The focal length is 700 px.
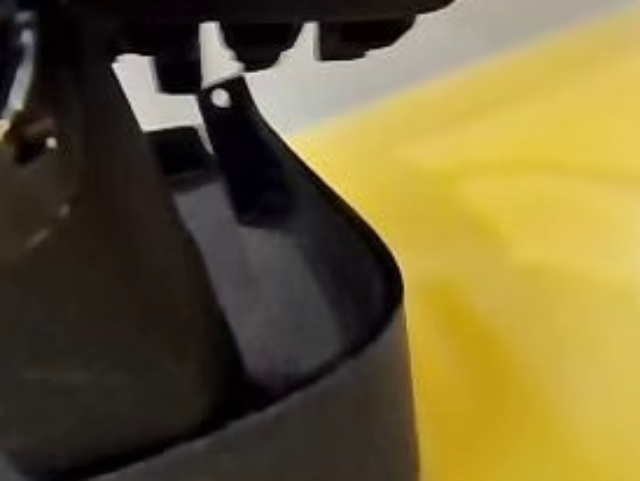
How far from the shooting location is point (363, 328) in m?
0.123

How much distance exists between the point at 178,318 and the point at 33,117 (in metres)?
0.030

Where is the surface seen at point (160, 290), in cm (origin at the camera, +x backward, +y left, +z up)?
(-7.5, 1.7, -0.5)

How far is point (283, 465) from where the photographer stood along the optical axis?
0.264 ft

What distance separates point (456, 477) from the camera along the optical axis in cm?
13.3

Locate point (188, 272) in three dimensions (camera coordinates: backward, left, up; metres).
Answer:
(-0.081, 0.016, -0.004)

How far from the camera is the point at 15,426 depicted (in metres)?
0.073

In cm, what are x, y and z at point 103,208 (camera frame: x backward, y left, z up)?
(-6.5, 2.1, 0.3)

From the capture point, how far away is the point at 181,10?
0.224 ft

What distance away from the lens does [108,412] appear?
0.074m

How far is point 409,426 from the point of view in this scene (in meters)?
0.109

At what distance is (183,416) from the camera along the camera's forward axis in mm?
79

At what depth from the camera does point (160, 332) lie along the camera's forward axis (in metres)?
0.075
